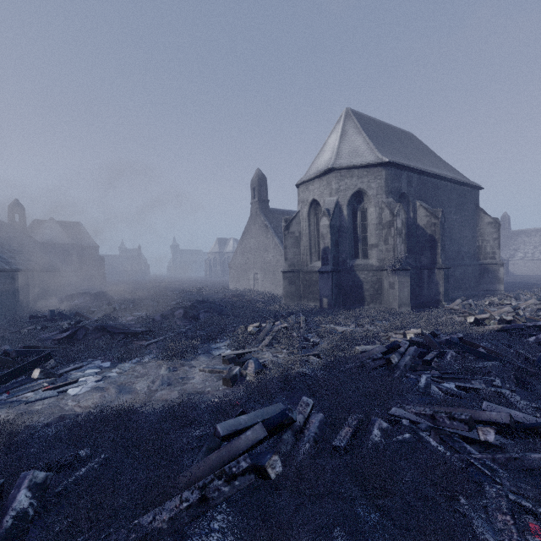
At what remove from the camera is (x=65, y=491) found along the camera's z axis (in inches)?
104

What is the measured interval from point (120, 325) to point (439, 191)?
60.4 feet

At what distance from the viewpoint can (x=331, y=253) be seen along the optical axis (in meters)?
13.4

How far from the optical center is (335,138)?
1581cm

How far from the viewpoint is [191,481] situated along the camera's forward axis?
2.87m

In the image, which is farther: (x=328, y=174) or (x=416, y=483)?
(x=328, y=174)

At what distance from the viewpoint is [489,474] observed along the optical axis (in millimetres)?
3031

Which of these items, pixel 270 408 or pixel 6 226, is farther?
pixel 6 226

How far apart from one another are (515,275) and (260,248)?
52.0 meters

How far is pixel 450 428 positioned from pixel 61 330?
1146 cm

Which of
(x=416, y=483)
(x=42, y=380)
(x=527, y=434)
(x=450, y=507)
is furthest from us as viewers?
(x=42, y=380)

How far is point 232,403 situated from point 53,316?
494 inches

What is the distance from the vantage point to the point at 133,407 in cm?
463

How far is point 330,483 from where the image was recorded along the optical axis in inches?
111

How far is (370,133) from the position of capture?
15.7 metres

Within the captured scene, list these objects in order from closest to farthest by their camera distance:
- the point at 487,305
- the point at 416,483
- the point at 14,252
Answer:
the point at 416,483, the point at 487,305, the point at 14,252

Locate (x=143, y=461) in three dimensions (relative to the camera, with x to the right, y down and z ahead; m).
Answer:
(-1.41, 2.12, 3.01)

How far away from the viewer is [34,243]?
34188mm

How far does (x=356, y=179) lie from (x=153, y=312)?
1243 centimetres

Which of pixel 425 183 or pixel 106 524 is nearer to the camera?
pixel 106 524

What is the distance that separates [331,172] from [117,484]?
47.2 ft

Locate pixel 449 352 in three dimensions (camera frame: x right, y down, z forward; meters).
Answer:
(4.29, 1.96, 6.50)

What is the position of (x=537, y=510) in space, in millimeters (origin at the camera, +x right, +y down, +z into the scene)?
(2528, 2272, 2564)
